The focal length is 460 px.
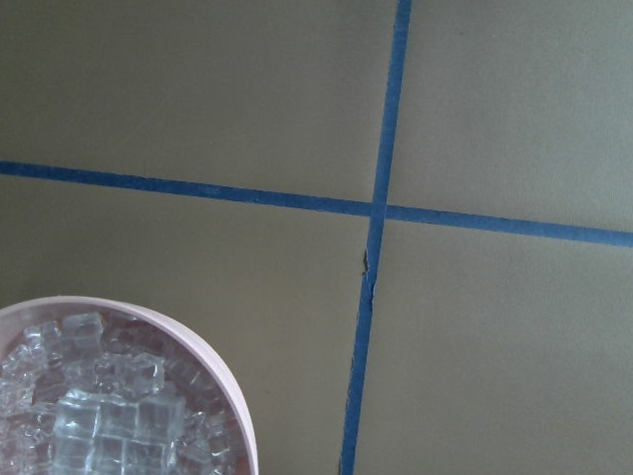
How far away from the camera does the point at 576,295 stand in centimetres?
32.6

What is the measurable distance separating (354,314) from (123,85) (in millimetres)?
239

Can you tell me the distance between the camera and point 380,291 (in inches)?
13.13

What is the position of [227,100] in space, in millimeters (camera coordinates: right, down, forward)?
(-65, -100, 339)

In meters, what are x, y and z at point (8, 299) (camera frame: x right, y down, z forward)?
(-0.232, 0.046, 0.348)

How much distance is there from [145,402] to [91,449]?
0.044 metres

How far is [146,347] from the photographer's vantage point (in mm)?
293

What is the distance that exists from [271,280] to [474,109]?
0.189 metres

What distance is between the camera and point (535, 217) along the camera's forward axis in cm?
32.7

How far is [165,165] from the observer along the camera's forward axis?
1.120 feet

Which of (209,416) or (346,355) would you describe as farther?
(346,355)

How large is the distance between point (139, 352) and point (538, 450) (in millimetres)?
283

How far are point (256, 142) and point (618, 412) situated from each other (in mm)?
321

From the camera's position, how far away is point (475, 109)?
32.9 centimetres

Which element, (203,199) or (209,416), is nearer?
(209,416)

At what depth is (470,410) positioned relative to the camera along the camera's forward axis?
331 mm

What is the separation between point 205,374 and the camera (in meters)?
0.290

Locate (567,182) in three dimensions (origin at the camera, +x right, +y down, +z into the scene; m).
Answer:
(0.177, -0.039, 0.326)

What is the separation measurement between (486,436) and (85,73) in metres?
0.395

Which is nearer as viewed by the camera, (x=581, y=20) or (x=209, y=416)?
(x=209, y=416)

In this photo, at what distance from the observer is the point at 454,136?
0.330 metres
